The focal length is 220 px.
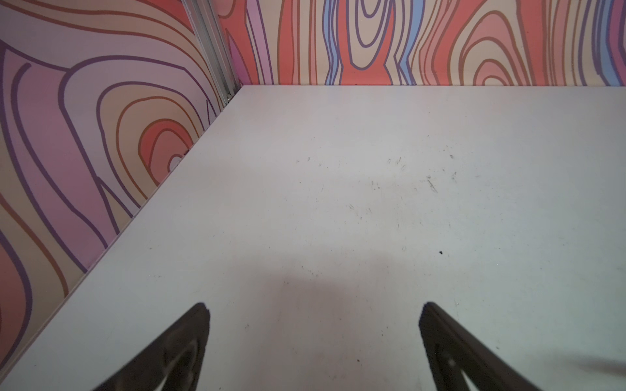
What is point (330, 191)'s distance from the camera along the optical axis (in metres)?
0.234

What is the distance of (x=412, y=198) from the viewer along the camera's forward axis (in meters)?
0.218

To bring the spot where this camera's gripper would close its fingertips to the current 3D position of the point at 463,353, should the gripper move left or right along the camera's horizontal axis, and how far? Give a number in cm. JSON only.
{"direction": "right", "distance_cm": 4.3}

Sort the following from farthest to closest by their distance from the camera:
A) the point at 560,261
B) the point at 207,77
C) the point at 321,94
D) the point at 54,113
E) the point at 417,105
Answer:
the point at 207,77 → the point at 321,94 → the point at 417,105 → the point at 54,113 → the point at 560,261

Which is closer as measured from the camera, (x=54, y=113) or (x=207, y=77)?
(x=54, y=113)

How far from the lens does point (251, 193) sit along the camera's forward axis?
0.799ft

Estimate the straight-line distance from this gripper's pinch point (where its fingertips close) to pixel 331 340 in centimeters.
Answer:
7.3

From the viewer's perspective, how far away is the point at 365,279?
174 mm

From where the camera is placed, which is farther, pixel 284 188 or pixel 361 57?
pixel 361 57

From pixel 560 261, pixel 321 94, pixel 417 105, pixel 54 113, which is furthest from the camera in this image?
pixel 321 94

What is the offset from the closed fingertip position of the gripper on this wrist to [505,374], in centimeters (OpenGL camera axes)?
(4.7, 0.9, 4.1)

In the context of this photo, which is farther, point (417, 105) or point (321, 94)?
point (321, 94)

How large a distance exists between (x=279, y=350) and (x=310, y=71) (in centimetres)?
41.3

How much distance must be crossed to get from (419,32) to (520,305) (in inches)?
14.32

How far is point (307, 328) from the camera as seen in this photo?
157 mm

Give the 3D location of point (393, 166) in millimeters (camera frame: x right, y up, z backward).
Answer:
(89, 28, -250)

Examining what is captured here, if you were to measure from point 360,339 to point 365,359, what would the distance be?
0.011 m

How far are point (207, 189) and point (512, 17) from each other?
47.0cm

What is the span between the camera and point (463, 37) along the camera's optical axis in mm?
338

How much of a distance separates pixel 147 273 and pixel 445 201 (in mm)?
283

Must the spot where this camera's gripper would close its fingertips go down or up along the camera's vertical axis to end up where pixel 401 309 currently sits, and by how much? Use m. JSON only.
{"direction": "down", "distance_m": 0.028}

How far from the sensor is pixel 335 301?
0.543 feet

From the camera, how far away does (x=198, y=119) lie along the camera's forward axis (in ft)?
1.323

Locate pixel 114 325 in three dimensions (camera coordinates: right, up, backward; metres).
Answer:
(-0.156, -0.097, -0.171)

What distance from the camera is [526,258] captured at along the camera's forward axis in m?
0.172

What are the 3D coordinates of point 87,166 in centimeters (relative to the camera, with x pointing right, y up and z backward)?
(-25.7, 2.7, -24.7)

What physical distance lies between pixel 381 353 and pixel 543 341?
102 millimetres
